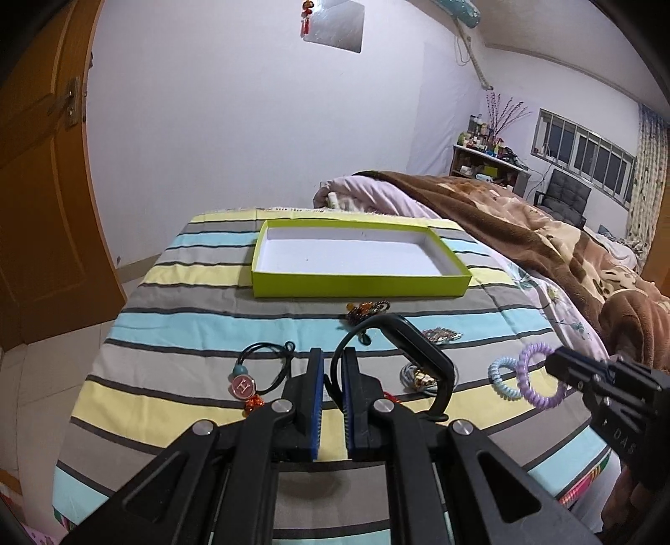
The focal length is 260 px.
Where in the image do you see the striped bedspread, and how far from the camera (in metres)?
(176, 302), 0.260 metres

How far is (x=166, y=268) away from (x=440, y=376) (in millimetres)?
353

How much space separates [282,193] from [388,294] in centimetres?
125.0

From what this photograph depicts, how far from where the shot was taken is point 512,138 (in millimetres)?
1757

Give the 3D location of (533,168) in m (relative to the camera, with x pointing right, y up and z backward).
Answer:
(1.967, 1.162, -1.705)

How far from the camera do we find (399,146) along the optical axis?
164.7cm

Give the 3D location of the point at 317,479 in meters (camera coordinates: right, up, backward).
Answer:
(-0.009, -0.130, -0.140)

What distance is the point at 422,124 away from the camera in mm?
1636

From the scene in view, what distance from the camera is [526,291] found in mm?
447

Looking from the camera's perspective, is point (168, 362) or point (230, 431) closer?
point (230, 431)

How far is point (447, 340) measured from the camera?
0.258 m

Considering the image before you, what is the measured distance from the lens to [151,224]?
1022 millimetres

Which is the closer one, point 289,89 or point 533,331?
point 533,331

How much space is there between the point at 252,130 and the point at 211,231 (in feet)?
3.171

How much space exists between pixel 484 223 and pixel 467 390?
0.647m

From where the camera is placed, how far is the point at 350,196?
2.497 feet

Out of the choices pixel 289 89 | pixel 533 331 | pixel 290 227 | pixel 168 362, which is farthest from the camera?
pixel 289 89

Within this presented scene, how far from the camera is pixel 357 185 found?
2.446 feet
